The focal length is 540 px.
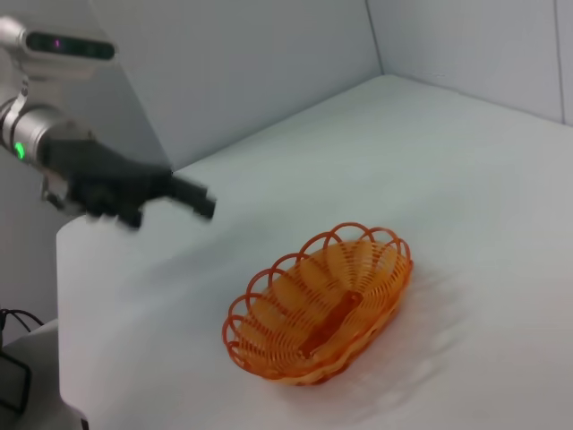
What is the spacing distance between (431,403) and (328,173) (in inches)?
15.63

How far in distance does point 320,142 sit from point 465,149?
0.785 ft

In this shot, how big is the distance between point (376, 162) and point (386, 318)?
1.034 ft

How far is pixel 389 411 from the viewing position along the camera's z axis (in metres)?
0.412

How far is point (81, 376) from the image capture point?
567 mm

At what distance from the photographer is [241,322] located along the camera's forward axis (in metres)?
0.507

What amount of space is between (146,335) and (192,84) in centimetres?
47.2

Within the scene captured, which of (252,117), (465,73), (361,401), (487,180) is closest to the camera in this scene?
(361,401)

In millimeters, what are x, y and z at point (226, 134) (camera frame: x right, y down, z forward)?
(-118, -145, 964)

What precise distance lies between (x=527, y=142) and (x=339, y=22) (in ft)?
1.478

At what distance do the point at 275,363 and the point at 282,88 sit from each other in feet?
2.029

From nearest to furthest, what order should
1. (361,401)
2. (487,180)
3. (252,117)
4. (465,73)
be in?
(361,401)
(487,180)
(465,73)
(252,117)

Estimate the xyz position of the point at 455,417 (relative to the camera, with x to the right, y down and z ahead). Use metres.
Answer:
(0.116, 0.143, 0.390)

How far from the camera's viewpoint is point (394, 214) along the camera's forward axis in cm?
61.0

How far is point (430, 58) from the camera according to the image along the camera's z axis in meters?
0.838

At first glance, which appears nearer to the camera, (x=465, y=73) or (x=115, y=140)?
(x=465, y=73)

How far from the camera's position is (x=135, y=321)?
614 millimetres

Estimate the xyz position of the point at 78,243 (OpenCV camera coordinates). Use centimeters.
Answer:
(-32.7, 4.1, 83.4)

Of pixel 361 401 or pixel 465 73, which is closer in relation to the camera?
pixel 361 401

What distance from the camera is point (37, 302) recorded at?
1.331m

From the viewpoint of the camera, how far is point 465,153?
666 millimetres

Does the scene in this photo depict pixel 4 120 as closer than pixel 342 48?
Yes

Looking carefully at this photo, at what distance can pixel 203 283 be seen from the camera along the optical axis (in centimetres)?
62.9
